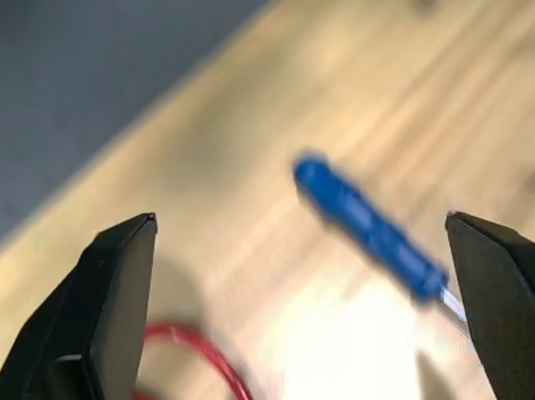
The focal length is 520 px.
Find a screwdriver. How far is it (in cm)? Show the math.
Location: (336, 196)
Edge pixels: (373, 257), (400, 228)
Span in the image = sqrt((400 - 373)^2 + (257 - 228)^2) = 40 px
Physical span: about 1.7 cm
Distance from the camera = focal length * physical span / span in the image = 520 * 1.7 / 40 = 22.1 cm
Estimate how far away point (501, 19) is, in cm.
27.8
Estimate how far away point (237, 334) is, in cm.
22.6
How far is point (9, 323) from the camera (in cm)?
24.9
